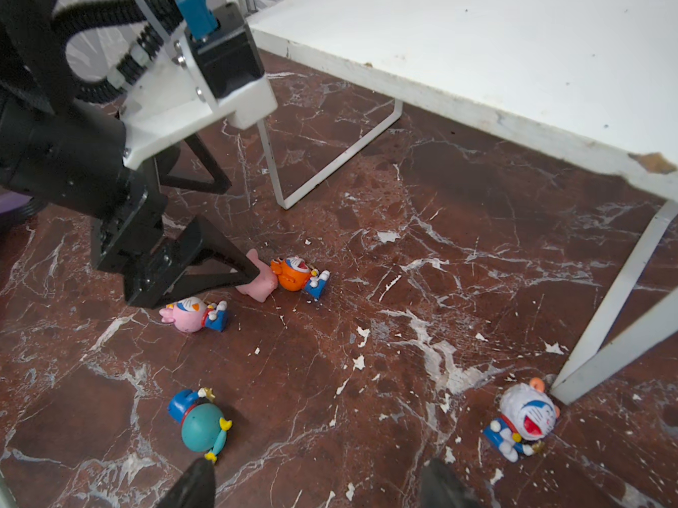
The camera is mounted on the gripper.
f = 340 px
<question>If the white-blue figurine at (524,417) should be pushed away from the teal figurine at (203,424), do the fingers go on its right or left side in the camera image?
A. left
B. right</question>
<answer>A. left</answer>
<question>From this camera angle, which side of the teal figurine at (203,424) should you avoid searching to find the white-blue figurine at (524,417): right or left?
A. left
B. right</question>
<answer>A. left</answer>
<question>Suppose the photo is turned upside down. Does the pink figurine at (193,313) end up nearer the bottom than the teal figurine at (203,424)?
A. yes
B. no</question>
<answer>A. yes</answer>
